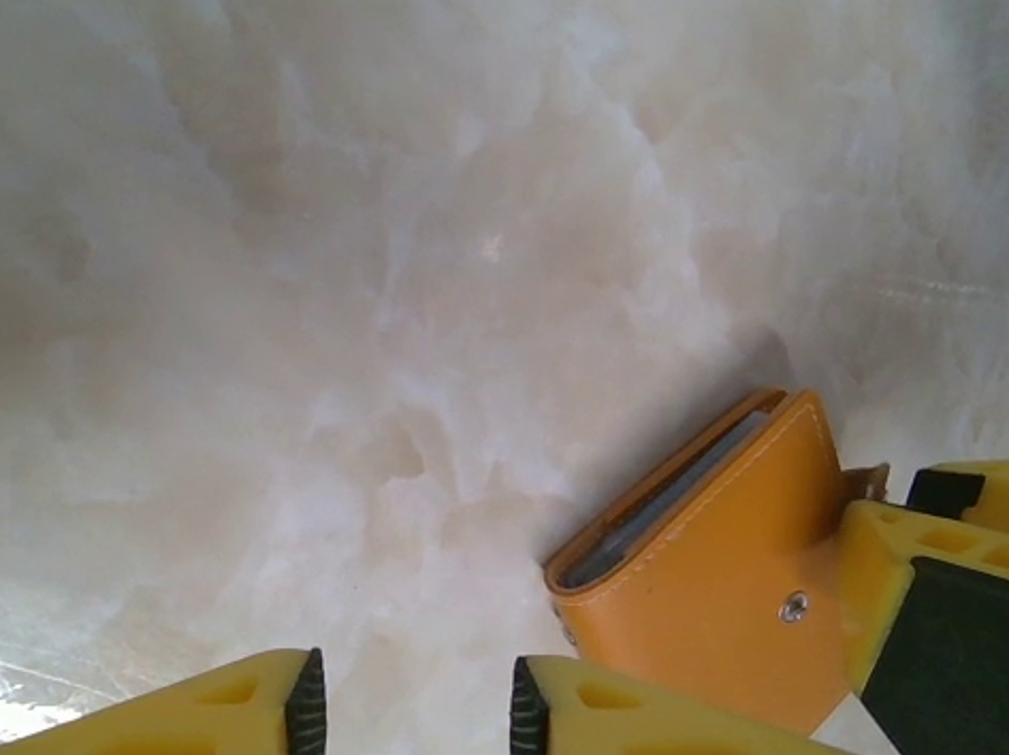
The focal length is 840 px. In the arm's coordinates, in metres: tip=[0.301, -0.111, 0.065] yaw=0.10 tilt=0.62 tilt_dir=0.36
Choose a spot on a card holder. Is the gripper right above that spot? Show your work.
Card holder: at (698, 587)
Where the gripper would land: (233, 518)
Gap right in the picture ~ 0.095 m
Gap up in the picture ~ -0.034 m
Picture right, in the arm's axes = (cos(yaw), sin(yaw)) = (cos(0.10), sin(0.10)) = (0.995, 0.100)
Picture up, in the arm's axes = (-sin(yaw), cos(yaw)) = (-0.100, 0.995)
Move = gap right * picture right + gap up * picture up = 0.095 * (0.995, 0.100) + (-0.034) * (-0.100, 0.995) = (0.098, -0.024) m
Goal = tip + move = (0.301, -0.111) + (0.098, -0.024) = (0.399, -0.135) m
Distance to move = sqrt(0.098**2 + (-0.024)**2) = 0.101 m
Lined up (within 0.02 m)? 0.101 >= 0.02, so no
